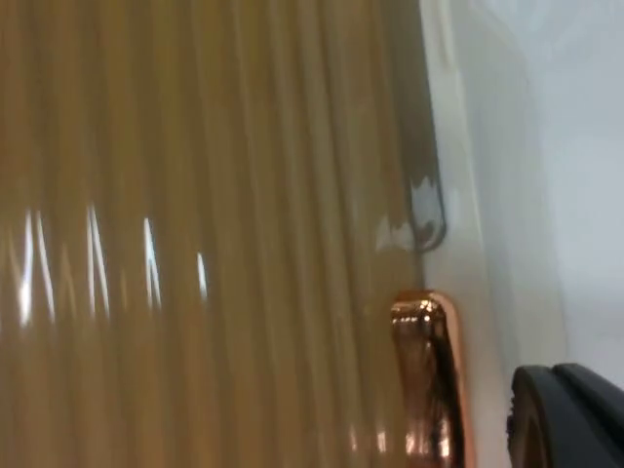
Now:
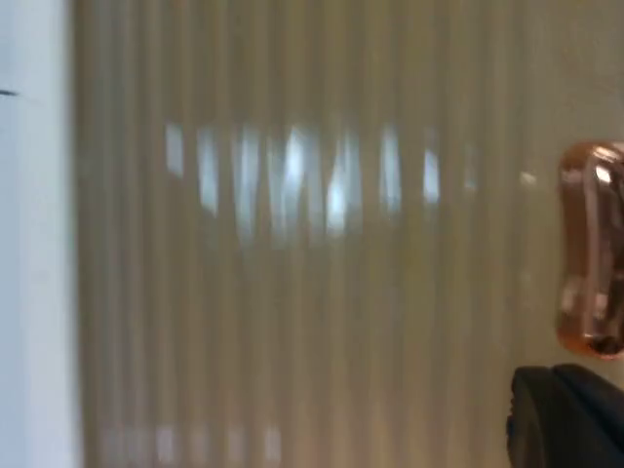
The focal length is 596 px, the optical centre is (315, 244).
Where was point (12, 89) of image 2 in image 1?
out of view
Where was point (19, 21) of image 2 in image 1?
out of view
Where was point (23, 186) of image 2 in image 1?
out of view
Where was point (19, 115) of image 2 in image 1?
out of view
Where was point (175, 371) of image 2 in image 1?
out of view
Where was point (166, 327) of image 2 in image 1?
out of view
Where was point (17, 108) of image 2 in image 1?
out of view
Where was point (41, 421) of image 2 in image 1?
out of view
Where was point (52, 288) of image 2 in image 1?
out of view
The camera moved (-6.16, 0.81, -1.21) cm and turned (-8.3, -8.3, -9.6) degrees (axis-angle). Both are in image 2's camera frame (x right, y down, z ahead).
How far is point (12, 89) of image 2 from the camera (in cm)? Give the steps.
Match in image 1: out of view, so can't triangulate
Depth by eye ~ 41.1 cm
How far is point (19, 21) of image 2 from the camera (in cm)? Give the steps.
Match in image 1: out of view, so can't triangulate
Depth by eye ~ 40.0 cm
